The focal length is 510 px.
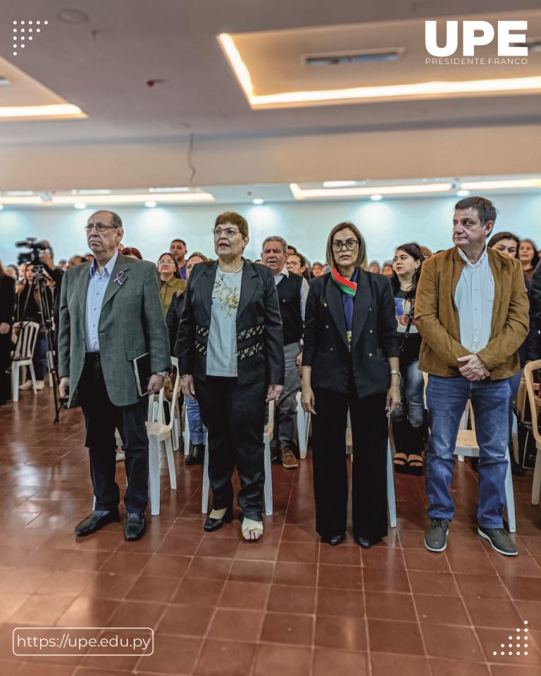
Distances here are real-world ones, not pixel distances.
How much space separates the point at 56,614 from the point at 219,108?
5.41m

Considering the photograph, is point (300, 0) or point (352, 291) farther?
point (300, 0)

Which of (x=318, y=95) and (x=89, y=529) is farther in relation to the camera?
(x=318, y=95)

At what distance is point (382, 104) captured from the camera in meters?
5.79

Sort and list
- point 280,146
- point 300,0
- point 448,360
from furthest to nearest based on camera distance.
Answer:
1. point 280,146
2. point 300,0
3. point 448,360

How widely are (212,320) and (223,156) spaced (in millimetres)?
5286

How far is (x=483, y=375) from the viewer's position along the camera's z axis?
2379 mm

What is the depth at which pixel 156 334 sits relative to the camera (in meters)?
2.63

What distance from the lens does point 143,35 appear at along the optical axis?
4152 millimetres

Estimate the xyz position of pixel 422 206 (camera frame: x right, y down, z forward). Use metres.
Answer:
(2.53, -2.19, 8.44)

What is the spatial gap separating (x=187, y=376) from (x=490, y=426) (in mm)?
1547

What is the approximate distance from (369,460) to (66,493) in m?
2.01

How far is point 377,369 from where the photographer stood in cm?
245

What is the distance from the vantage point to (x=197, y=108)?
5879 mm

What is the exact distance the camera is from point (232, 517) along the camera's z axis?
2.86m

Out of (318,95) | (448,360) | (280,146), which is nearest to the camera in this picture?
(448,360)

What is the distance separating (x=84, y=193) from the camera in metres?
7.97

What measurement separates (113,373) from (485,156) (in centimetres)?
599

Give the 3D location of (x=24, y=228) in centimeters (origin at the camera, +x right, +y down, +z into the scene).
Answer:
(-462, -206, 952)

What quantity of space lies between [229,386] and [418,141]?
5453mm

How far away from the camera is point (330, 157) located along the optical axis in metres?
6.95

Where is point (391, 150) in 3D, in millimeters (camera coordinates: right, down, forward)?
(1619, -2516, 6793)
